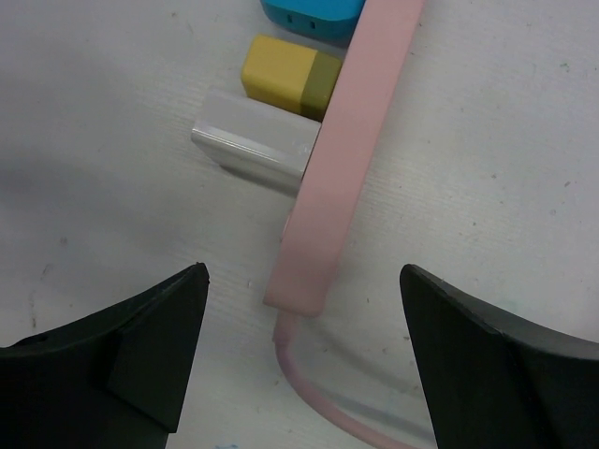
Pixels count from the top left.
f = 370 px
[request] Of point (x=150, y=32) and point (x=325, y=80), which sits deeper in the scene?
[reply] point (x=150, y=32)
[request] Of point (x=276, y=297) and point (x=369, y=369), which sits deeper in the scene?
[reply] point (x=369, y=369)
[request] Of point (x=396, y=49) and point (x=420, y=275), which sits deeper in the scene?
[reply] point (x=396, y=49)
